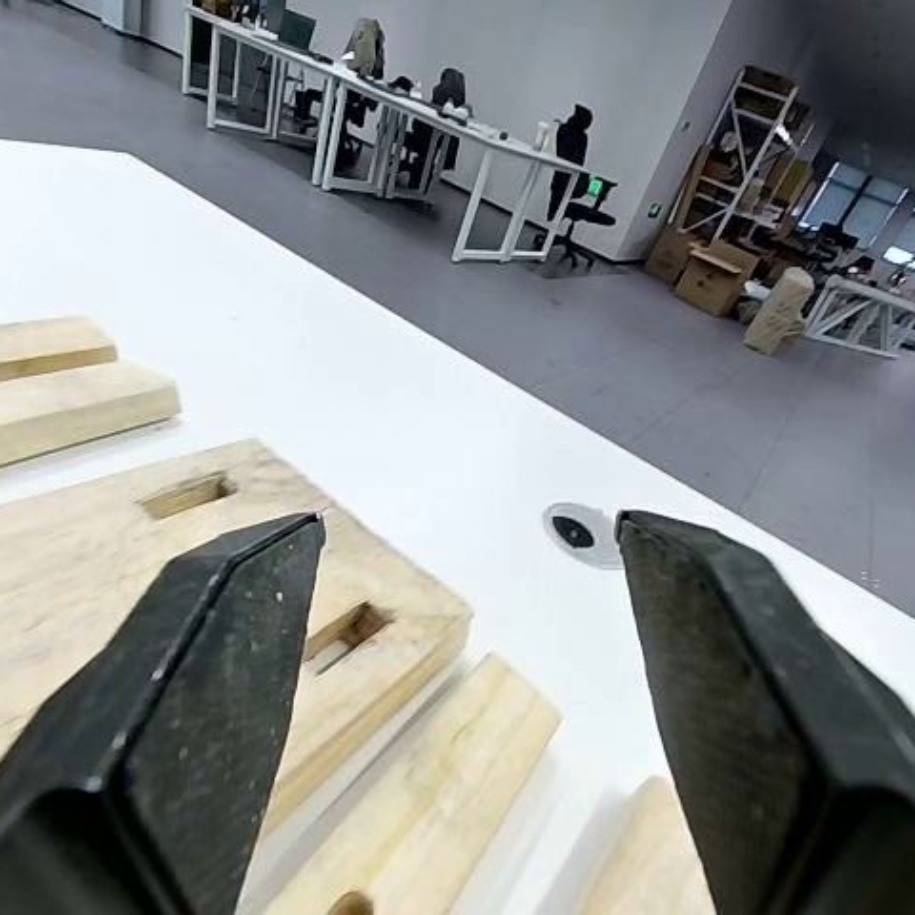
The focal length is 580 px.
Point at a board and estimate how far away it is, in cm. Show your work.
Position in the image: (406, 849)
Endpoints: (377, 780), (477, 863)
Apparent span = sqrt((477 - 377)**2 + (863 - 780)**2) = 130 px
Actual span ~ 3.6 cm
Distance = focal length * actual span / apparent span = 580 * 3.6 / 130 = 16.1 cm
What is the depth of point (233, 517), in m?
0.228
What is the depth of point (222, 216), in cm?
58.5
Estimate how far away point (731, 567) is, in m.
0.071
